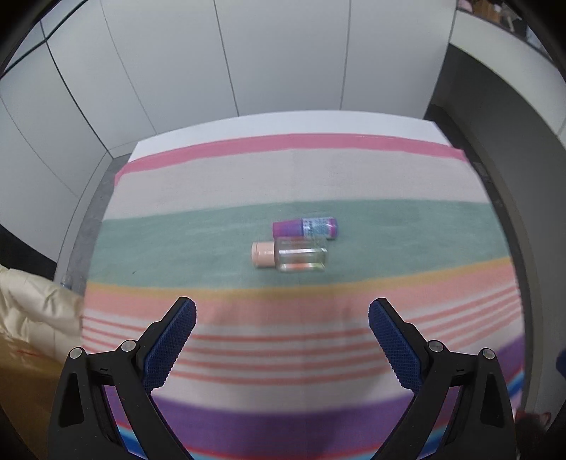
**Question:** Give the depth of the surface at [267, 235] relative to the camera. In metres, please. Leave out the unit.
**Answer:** 0.201

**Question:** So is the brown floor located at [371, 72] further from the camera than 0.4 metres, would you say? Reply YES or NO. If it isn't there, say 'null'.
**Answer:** null

